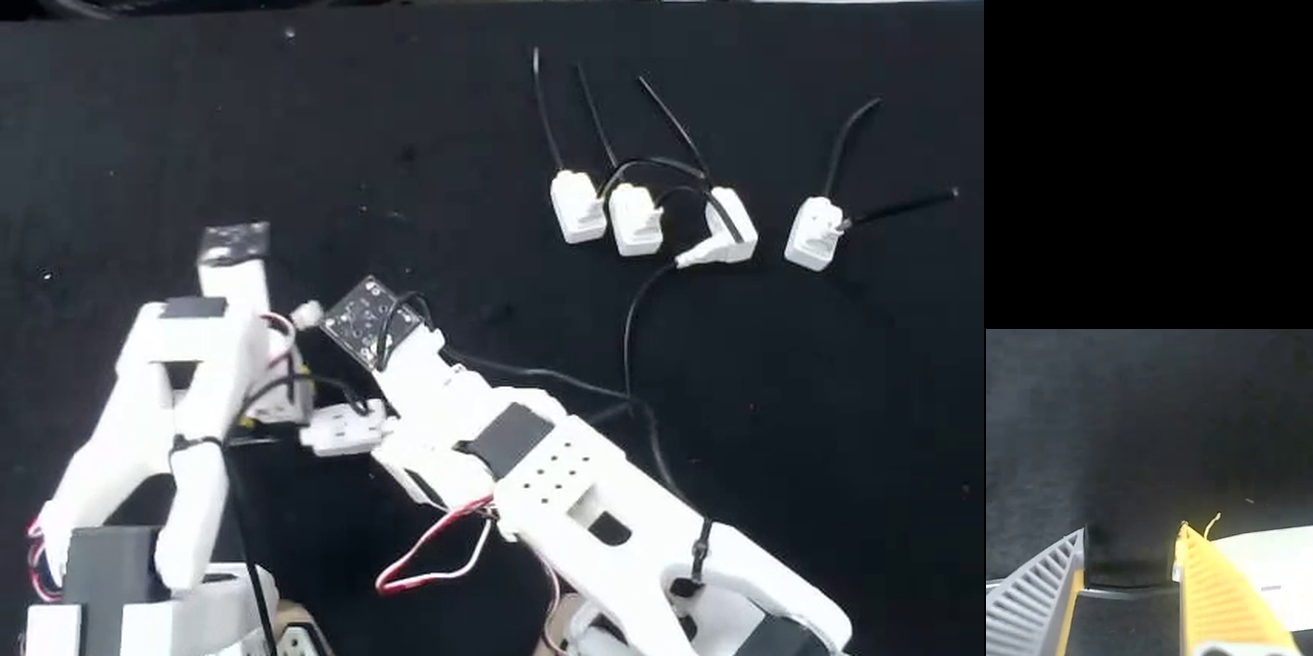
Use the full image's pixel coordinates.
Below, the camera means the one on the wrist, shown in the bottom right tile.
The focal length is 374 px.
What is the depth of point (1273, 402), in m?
0.108
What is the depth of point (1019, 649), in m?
0.078
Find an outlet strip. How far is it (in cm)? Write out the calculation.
Position in the image: (1292, 572)
Opposite edges: (1288, 528), (1300, 630)
Apparent size = √((1300 - 1288)² + (630 - 528)²) = 103 px
Real size ≈ 3.1 cm
Depth = focal length × real size / apparent size = 374 × 3.1 / 103 = 11.3 cm
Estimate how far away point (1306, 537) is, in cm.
11.9
